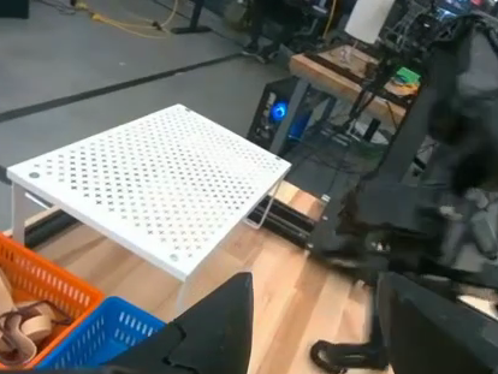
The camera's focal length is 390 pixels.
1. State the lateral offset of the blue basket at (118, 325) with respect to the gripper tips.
left by 19.6 cm
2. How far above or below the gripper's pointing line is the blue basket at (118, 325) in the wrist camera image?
down by 20.0 cm
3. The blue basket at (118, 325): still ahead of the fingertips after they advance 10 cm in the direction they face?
yes
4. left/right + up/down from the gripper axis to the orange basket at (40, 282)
left by 28.3 cm / down by 15.6 cm
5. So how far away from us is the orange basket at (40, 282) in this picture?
about 42.9 cm
